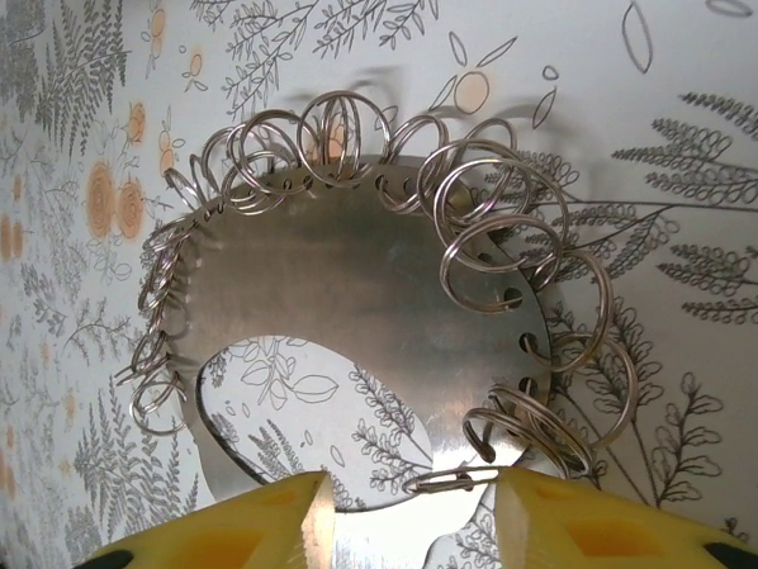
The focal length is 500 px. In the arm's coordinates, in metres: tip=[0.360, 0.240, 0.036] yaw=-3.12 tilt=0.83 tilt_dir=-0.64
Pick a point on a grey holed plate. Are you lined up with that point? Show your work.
Grey holed plate: at (332, 271)
Where the gripper would land if lowered vertically: (477, 465)
Gap right in the picture ≈ -0.043 m
Gap up in the picture ≈ 0.046 m
Picture right, in the arm's axes = (cos(yaw), sin(yaw)) = (cos(-3.12), sin(-3.12)) = (-1.000, -0.022)
Picture up, in the arm's axes = (-sin(yaw), cos(yaw)) = (0.022, -1.000)
Move = gap right * picture right + gap up * picture up = -0.043 * (-1.000, -0.022) + 0.046 * (0.022, -1.000) = (0.044, -0.045) m
New position = tip + move = (0.360, 0.240) + (0.044, -0.045) = (0.404, 0.195) m
Distance to move = sqrt(0.044^2 + (-0.045)^2) = 0.063 m
Lined up (within 0.02 m)? 0.063 >= 0.02, so no
